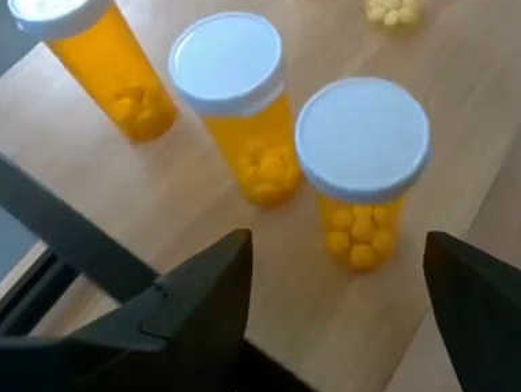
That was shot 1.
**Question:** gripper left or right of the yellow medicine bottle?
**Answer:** Right

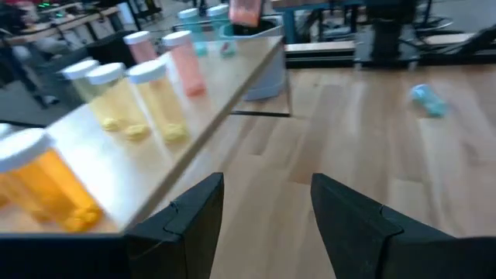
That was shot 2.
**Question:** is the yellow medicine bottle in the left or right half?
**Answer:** Left

